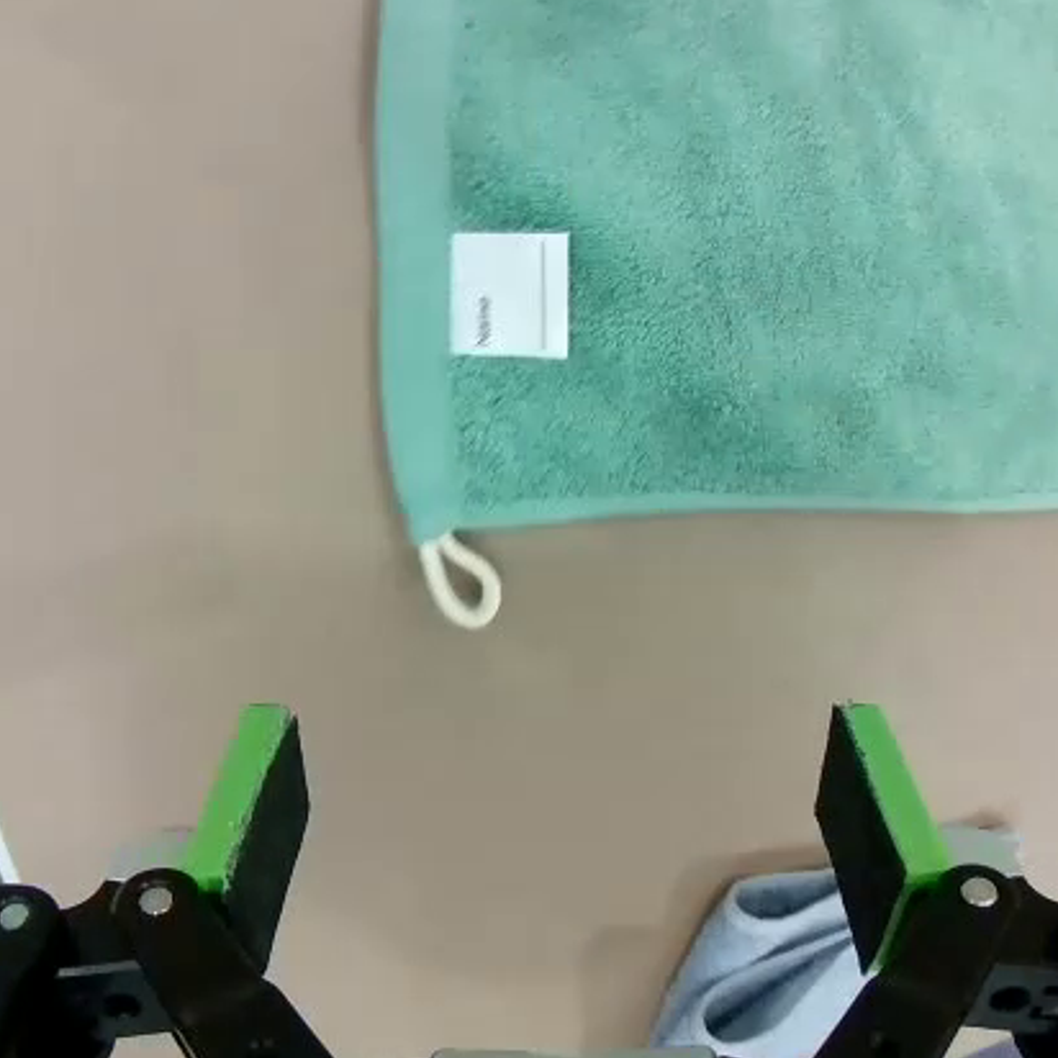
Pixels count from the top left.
In this image, which is closer: the white label seen at (507, 294) or the grey-blue cloth seen at (784, 956)?
=> white label
Can you estimate how wide the white label seen at (507, 294) actually is (inches)?
=> 1.2
Quick one: depth of the towel seen at (858, 191) (inches)?
=> 9.9
